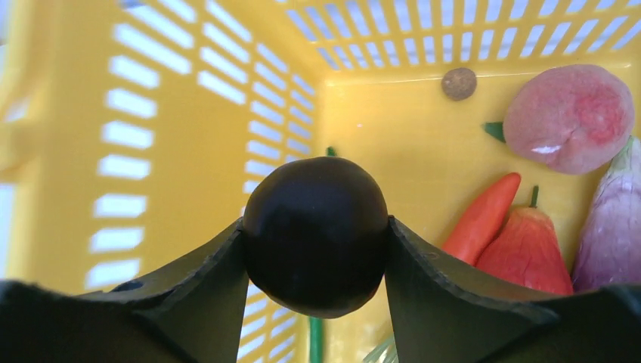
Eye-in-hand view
Along the camera's viewing axis, the pink peach is 7.7 in out.
To fit around the small brown ball, the fingers should spread 1.1 in.
Measured point to point, the purple eggplant at (615,219) and the red pepper at (529,253) are 2.5 in apart.
The distance between the camera and the red pepper comes out to 8.4 in.
A string stretched from the pink peach at (571,117) to the small brown ball at (459,83) would measure 3.4 in.
From the camera's viewpoint, the farther of the purple eggplant and the small brown ball is the small brown ball.
